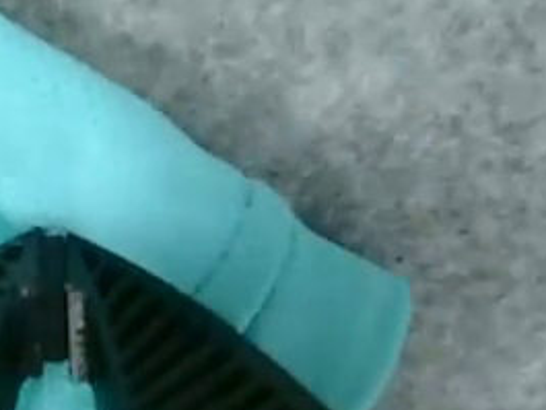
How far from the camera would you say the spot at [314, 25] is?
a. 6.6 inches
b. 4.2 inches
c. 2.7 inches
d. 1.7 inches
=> b
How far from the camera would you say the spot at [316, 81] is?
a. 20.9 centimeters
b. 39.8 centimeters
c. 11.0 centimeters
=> c
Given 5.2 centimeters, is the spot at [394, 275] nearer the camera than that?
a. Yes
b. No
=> b
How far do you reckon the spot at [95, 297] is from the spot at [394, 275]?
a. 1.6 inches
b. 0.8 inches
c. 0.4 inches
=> a
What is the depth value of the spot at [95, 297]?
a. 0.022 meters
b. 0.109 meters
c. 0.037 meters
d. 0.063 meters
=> b
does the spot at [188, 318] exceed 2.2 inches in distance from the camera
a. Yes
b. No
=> a
